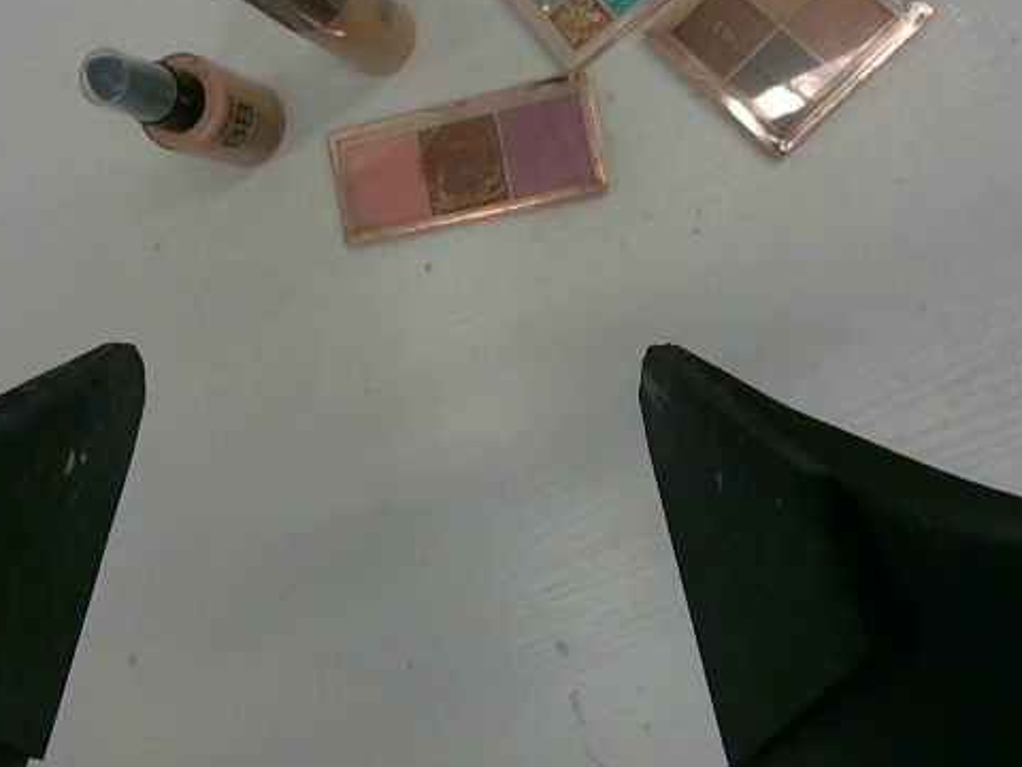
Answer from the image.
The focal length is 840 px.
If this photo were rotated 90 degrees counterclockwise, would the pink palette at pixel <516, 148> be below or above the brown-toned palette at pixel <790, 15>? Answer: below
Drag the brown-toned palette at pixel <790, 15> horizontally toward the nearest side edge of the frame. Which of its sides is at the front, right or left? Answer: right
